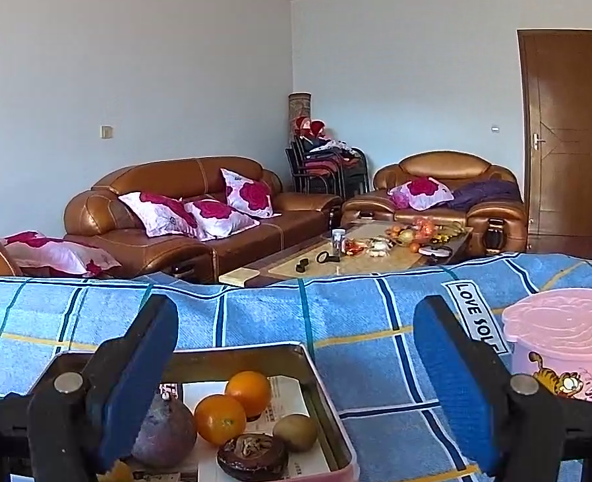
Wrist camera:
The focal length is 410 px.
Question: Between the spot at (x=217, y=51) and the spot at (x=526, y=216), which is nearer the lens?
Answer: the spot at (x=526, y=216)

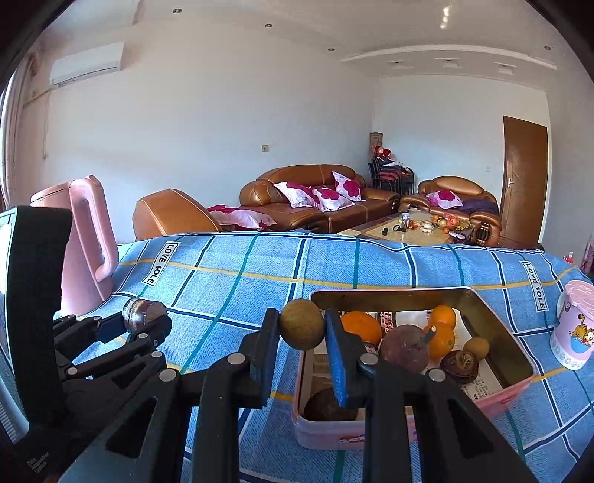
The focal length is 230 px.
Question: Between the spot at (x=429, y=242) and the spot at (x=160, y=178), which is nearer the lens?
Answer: the spot at (x=429, y=242)

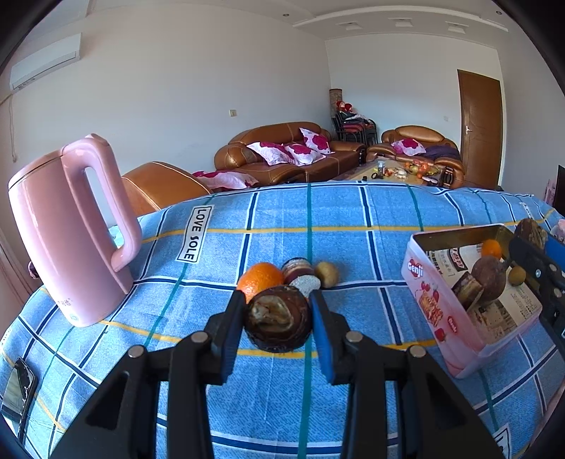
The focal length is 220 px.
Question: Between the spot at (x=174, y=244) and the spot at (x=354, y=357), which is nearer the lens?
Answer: the spot at (x=354, y=357)

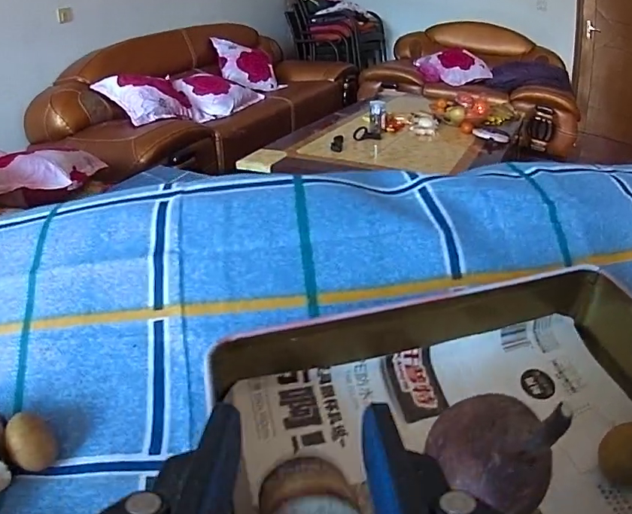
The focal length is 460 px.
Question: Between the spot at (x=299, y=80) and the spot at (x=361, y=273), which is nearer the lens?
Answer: the spot at (x=361, y=273)

